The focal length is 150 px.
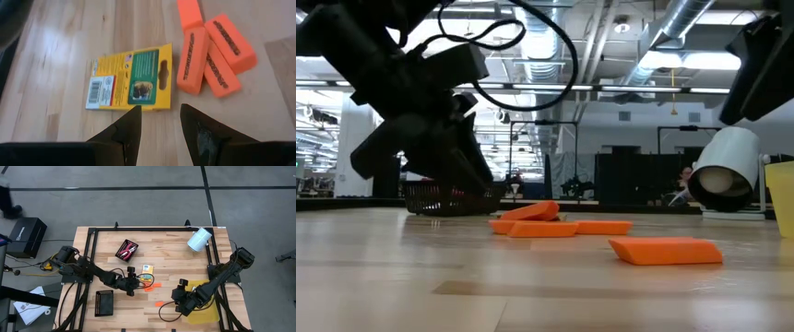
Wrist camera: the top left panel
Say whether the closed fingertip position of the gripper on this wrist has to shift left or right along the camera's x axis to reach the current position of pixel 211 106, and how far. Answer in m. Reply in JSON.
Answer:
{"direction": "right", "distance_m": 0.046}

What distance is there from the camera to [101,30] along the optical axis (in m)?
0.243

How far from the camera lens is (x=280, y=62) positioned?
120 mm

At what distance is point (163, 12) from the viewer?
0.633 feet

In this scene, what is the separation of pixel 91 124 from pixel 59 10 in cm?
29.5

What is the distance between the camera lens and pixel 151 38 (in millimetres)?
190

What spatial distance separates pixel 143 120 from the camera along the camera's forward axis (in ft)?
0.531

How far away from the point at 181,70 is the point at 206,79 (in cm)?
2.5

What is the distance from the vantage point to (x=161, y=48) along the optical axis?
0.540ft

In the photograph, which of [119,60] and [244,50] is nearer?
[244,50]

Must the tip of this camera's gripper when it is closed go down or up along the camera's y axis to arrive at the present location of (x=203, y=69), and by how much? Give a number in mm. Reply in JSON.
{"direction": "up", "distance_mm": 32}

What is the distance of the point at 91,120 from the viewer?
0.645 ft

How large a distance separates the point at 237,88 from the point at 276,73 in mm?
33

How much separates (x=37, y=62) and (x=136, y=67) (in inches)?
10.50

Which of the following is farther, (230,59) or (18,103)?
(18,103)

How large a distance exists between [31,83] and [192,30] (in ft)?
1.065

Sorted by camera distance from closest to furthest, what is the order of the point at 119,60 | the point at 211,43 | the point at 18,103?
the point at 211,43
the point at 119,60
the point at 18,103

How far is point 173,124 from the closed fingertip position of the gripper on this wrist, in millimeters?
44

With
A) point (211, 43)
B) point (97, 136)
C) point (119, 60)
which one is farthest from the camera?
point (119, 60)

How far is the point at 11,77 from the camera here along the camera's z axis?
35.3 cm

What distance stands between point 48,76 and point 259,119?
12.61 inches

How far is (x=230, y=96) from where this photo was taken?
13.0cm

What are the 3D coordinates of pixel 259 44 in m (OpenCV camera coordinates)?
(0.097, -0.036, 0.131)

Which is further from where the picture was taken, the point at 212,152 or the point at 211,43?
the point at 211,43

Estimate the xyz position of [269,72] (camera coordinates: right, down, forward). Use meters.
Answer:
(0.099, -0.010, 0.122)

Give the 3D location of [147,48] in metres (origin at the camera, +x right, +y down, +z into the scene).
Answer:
(-0.002, -0.046, 0.188)

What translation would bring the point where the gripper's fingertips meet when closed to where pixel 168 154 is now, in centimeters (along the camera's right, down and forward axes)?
(0.8, 4.7, 3.0)
